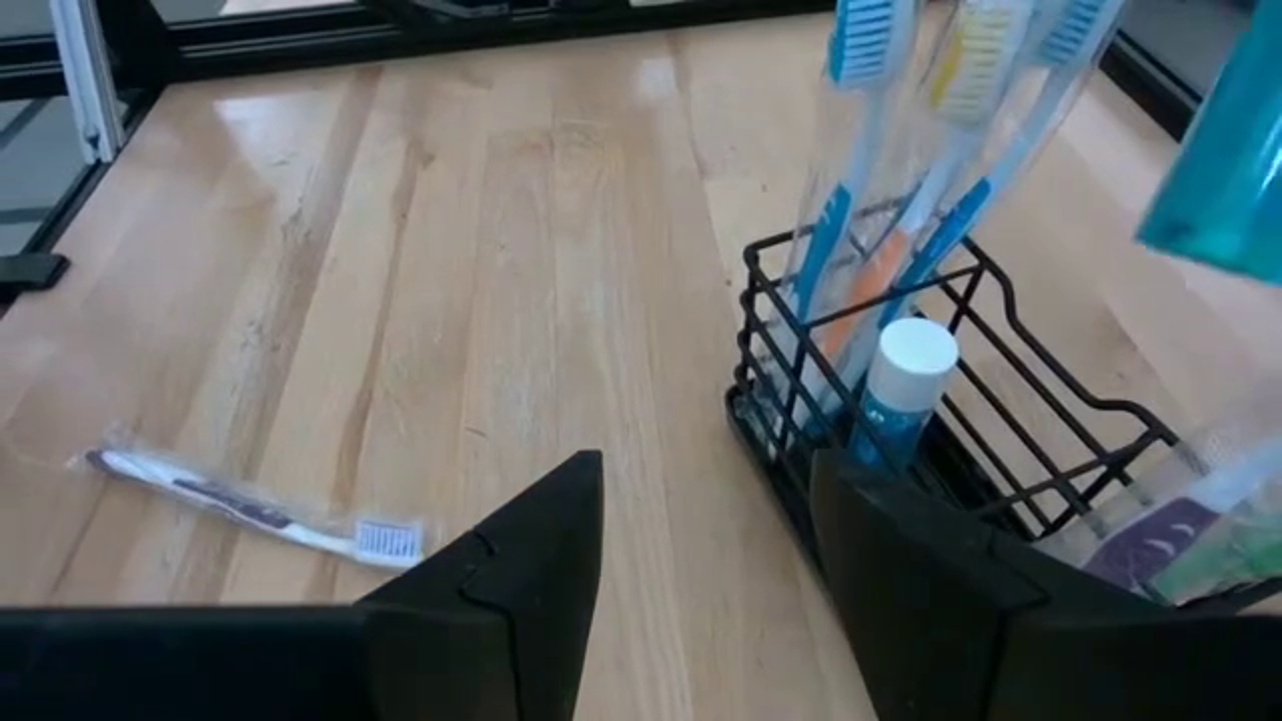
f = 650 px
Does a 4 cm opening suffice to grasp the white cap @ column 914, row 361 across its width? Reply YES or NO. YES
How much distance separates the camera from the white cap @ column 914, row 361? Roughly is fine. 7 in
